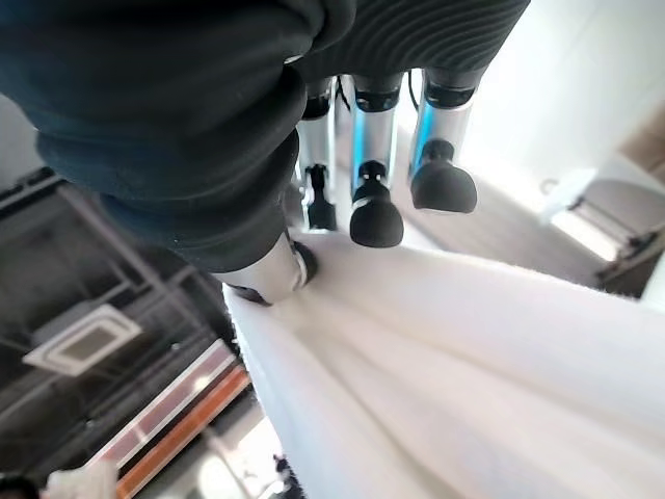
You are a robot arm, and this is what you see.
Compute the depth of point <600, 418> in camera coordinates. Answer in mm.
Estimated at 83 millimeters.
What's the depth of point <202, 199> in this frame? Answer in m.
0.061 meters.
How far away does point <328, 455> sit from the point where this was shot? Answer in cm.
Looks like 8.8 centimeters.
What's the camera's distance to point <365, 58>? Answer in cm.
Roughly 8.1 centimeters from the viewpoint.
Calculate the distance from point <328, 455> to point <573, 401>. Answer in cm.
They're about 6.5 centimeters apart.
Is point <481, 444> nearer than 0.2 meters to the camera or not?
yes
